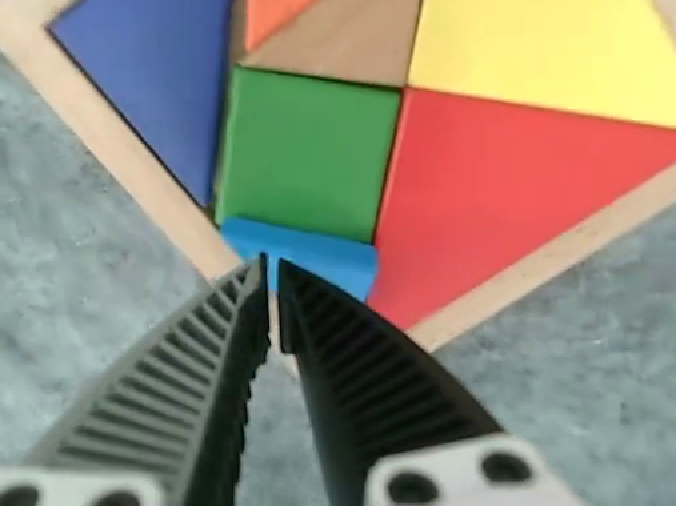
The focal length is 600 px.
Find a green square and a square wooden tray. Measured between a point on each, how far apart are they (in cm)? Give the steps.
Green square: pixel (306, 144), depth ≈ 13.2 cm
Square wooden tray: pixel (20, 15), depth ≈ 12.2 cm
Gap in the image plane ≈ 6.2 cm
Depth gap = 13.2 − 12.2 = 1.0 cm
Distance = √(gap in the image plane² + depth gap²) = √(6.2² + 1.0²) = 6.3 cm
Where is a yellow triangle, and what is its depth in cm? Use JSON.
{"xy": [546, 12], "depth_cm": 12.1}
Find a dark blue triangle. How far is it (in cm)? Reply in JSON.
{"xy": [160, 31], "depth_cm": 12.3}
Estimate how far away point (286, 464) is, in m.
0.167
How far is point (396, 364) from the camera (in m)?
0.096
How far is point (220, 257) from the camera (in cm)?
14.2
